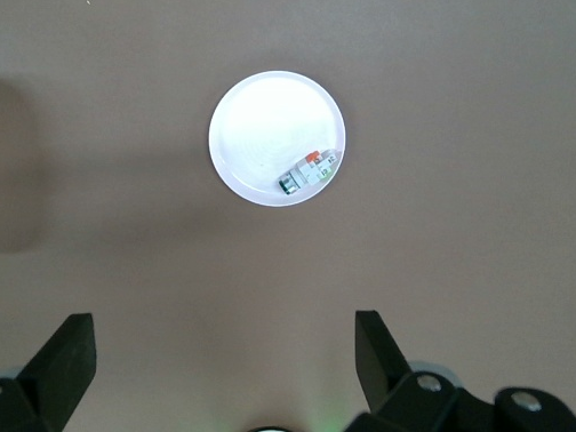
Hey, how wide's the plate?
187 millimetres
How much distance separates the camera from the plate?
610 millimetres
